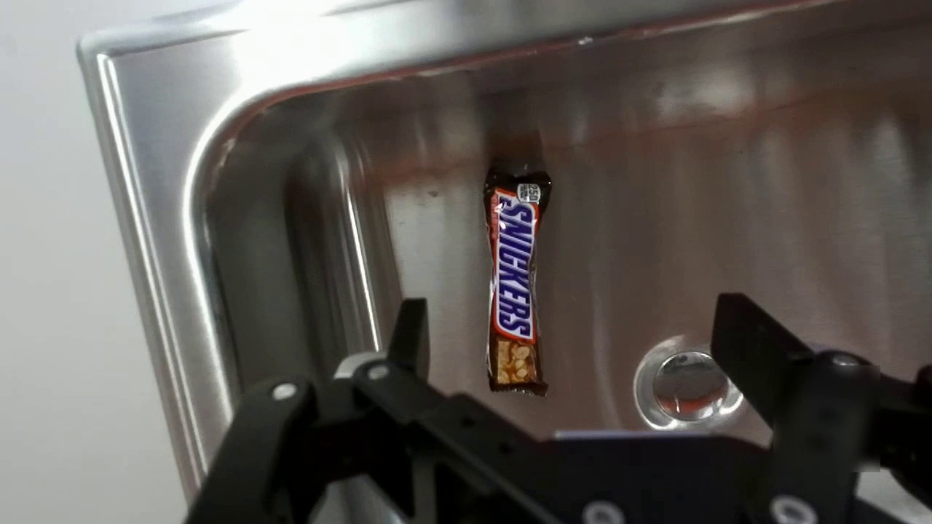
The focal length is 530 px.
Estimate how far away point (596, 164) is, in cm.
30.3
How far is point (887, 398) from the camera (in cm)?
11.3
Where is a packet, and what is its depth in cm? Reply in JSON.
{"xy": [515, 270], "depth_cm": 29.9}
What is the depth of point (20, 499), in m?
0.367
